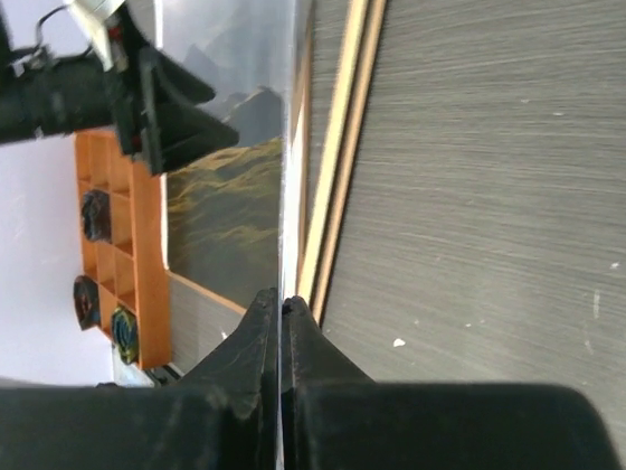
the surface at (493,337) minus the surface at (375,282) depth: -0.073 m
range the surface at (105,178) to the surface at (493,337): 0.619 m
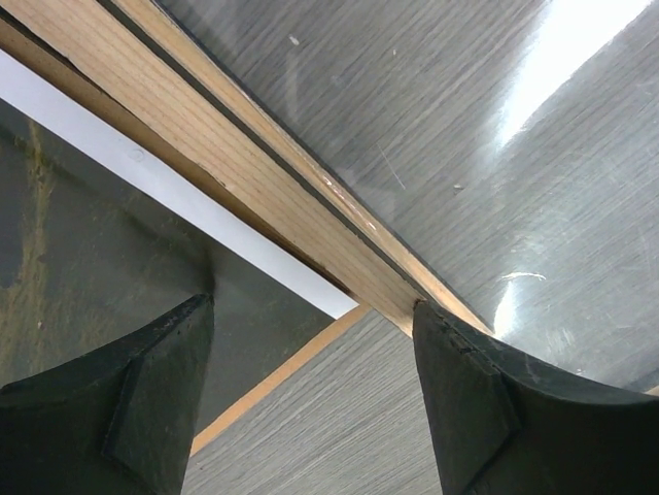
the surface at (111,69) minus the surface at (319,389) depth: -0.097 m
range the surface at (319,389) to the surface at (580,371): 0.129 m
